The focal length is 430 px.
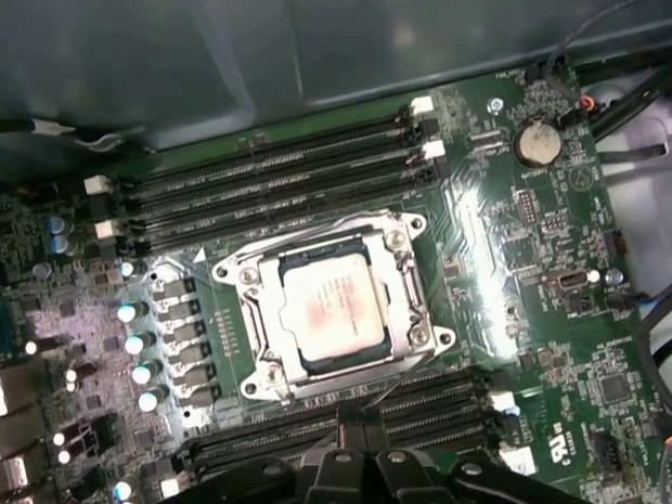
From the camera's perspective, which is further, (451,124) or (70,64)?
(451,124)

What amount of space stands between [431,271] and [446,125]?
0.071 metres

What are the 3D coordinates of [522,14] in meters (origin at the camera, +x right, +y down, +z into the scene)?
(0.072, -0.091, 0.164)

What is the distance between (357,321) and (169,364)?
0.293 feet

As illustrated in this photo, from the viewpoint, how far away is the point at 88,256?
0.657ft

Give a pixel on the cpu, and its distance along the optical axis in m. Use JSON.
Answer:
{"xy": [320, 315], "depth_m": 0.194}

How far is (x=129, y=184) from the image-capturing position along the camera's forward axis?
198 mm

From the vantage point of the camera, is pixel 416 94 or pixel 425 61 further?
pixel 416 94

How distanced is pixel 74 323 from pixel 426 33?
0.198 metres

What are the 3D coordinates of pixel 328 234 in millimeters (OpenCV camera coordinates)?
(-3, -8, 201)

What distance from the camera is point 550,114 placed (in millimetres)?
210

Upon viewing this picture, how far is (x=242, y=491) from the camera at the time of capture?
0.309 ft

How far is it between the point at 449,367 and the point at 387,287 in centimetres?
4.9

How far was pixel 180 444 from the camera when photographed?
0.197 meters

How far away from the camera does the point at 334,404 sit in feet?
0.648

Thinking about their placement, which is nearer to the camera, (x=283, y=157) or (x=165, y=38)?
(x=165, y=38)

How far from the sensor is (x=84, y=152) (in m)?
0.187

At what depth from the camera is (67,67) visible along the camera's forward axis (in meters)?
0.130
